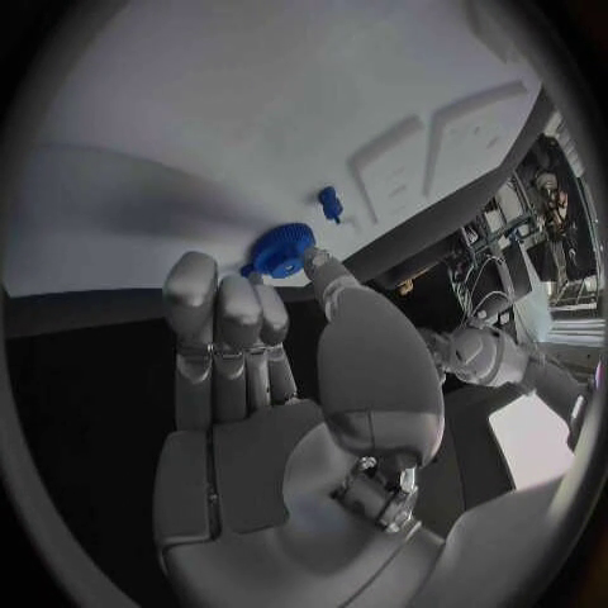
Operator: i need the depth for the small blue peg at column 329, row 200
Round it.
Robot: Roughly 11 centimetres.
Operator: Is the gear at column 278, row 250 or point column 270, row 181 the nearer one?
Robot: Point column 270, row 181.
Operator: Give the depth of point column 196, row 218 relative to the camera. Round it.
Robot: Roughly 9 centimetres.
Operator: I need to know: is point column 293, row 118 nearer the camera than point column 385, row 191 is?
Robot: Yes.
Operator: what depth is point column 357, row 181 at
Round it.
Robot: Roughly 11 centimetres.
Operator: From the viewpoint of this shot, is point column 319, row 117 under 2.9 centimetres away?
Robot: No.
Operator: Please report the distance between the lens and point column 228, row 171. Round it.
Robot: Roughly 7 centimetres.
